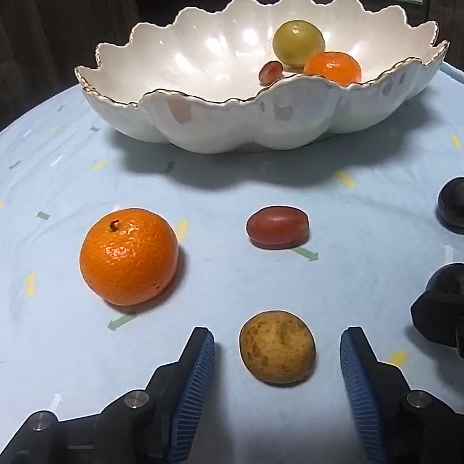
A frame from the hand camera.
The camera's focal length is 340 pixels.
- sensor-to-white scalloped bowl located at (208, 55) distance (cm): 30.7
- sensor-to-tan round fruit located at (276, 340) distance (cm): 10.7
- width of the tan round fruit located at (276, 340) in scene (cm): 2.5
